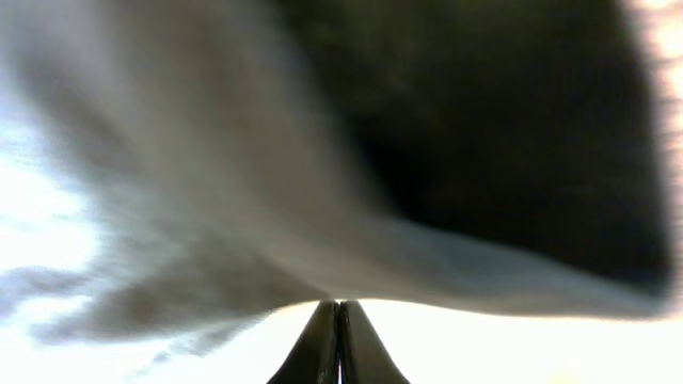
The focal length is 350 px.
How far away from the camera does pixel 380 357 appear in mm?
62

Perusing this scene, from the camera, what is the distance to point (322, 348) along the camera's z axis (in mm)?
65

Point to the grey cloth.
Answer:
(192, 192)

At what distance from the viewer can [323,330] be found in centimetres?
7.3

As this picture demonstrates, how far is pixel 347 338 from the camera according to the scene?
7.0 centimetres

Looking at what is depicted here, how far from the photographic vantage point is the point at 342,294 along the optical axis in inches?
4.32
